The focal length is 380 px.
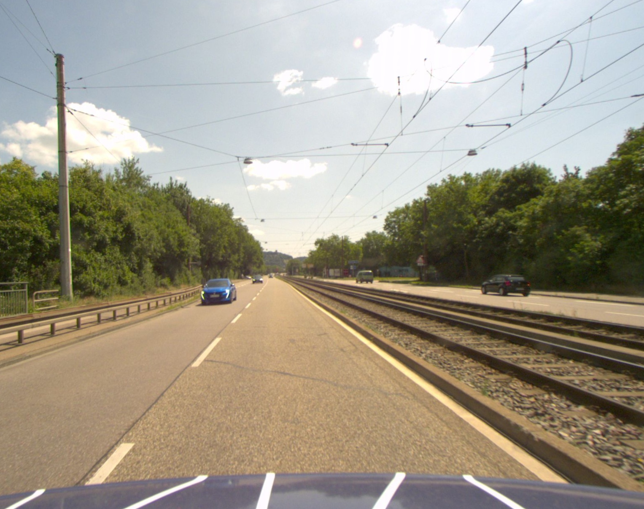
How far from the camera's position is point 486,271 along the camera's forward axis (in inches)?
1948

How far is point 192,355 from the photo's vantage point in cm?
760

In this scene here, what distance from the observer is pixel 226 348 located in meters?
8.37

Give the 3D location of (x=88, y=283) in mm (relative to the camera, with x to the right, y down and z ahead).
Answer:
(-12346, 1513, 18635)

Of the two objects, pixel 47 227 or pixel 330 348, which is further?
pixel 47 227

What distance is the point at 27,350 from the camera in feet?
25.7

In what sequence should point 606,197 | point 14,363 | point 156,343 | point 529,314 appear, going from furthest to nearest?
point 606,197, point 529,314, point 156,343, point 14,363

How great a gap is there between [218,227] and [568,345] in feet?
200

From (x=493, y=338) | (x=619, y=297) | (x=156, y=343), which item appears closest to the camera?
(x=156, y=343)

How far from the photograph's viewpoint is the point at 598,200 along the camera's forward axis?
105 ft

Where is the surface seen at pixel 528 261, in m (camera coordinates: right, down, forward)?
(19.05, 0.84, 39.53)

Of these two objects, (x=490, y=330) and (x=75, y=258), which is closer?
(x=490, y=330)

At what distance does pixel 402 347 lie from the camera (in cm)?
872

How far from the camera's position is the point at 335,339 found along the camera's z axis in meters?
10.1

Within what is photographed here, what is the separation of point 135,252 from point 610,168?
3426 cm

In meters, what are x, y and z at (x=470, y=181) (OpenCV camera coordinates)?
(18.26, -9.09, 52.92)

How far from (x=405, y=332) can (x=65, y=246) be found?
15904 mm

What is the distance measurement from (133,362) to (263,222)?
1568 inches

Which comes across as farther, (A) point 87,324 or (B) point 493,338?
(A) point 87,324

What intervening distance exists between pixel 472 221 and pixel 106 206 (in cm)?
4109

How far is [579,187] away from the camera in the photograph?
111ft

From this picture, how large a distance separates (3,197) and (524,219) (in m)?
41.1

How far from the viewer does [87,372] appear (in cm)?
628
